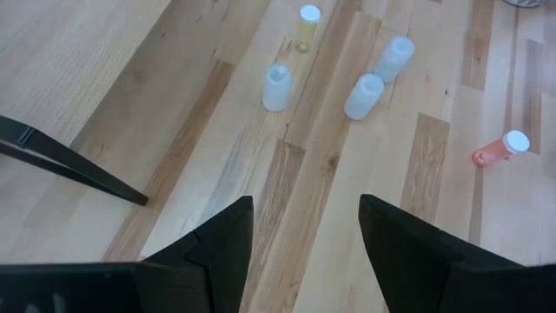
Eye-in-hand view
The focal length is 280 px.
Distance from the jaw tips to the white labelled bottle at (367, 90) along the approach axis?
24 cm
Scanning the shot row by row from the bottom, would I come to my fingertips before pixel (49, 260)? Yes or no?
No
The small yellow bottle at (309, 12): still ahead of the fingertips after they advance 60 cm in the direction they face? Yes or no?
No
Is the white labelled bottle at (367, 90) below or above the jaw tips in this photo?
Above
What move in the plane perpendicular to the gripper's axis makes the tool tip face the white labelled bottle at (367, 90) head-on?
Right 9 cm / up 2 cm
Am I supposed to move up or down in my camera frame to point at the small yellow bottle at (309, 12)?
Up
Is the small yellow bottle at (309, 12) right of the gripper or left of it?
Right
